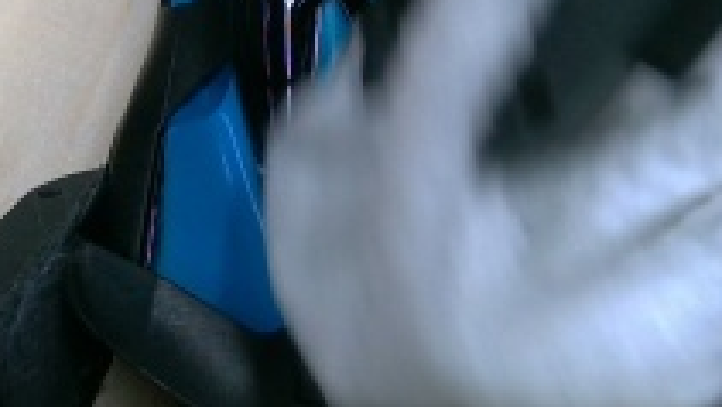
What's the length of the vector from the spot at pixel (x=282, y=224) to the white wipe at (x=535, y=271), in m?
0.021
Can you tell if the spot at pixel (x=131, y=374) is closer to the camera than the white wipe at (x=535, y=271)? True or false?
False
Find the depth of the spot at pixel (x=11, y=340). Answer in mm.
61
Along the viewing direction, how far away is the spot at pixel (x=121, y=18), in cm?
12.6
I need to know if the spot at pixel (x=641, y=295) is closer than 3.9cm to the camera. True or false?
False
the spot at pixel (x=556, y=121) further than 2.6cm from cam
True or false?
True
